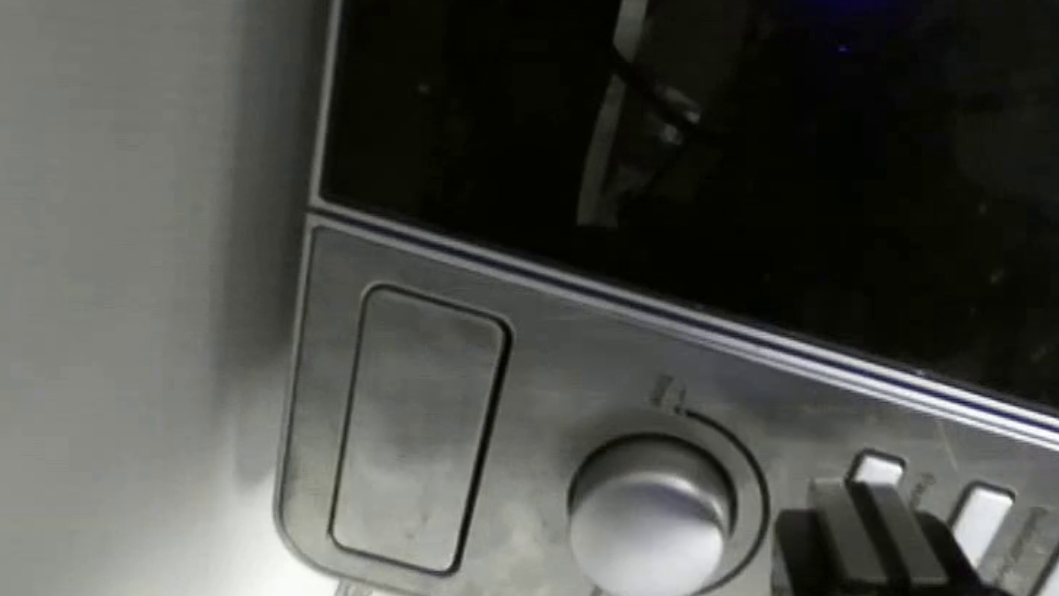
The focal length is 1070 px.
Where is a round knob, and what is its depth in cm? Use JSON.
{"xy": [653, 500], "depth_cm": 19.7}
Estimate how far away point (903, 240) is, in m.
0.18
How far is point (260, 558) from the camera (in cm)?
27.6
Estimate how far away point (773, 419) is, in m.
0.20
